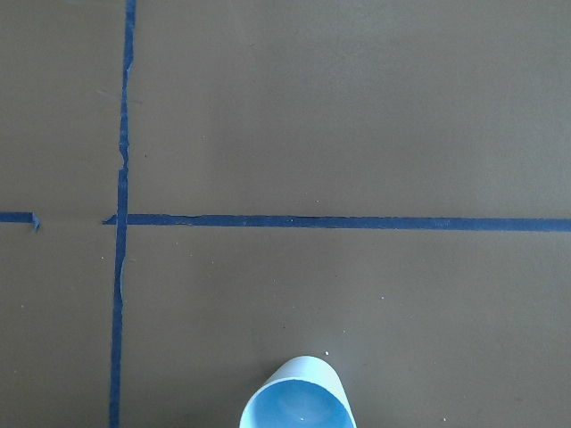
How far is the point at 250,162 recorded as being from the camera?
358 mm

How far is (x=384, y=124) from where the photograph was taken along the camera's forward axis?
1.131 ft

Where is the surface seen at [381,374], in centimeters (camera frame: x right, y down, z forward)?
(7.8, 13.3, 34.0)

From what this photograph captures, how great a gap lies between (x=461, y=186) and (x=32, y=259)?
387mm

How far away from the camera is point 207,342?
359mm

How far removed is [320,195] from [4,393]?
34.7 cm

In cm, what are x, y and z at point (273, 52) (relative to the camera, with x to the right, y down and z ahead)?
(-1.1, -14.0, 35.8)

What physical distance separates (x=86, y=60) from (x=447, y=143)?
33.1 centimetres

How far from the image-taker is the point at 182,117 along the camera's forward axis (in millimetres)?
367

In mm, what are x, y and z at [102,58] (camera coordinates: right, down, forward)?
(-170, -142, 379)

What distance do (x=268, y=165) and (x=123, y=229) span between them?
14.3 cm

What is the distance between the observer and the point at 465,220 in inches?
13.18

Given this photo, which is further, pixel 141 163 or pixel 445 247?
pixel 141 163

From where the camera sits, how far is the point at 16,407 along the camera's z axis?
14.96 inches

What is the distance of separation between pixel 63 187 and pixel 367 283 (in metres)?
0.29

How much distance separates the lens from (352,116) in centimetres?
34.8

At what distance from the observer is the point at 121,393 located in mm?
368

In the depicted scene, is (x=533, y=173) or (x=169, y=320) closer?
(x=533, y=173)

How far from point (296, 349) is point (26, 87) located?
0.35 m

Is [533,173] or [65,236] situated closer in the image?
[533,173]

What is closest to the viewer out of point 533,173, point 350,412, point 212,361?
point 350,412

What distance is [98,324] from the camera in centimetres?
37.2

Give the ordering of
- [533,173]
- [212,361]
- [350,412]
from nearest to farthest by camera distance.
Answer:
[350,412] < [533,173] < [212,361]
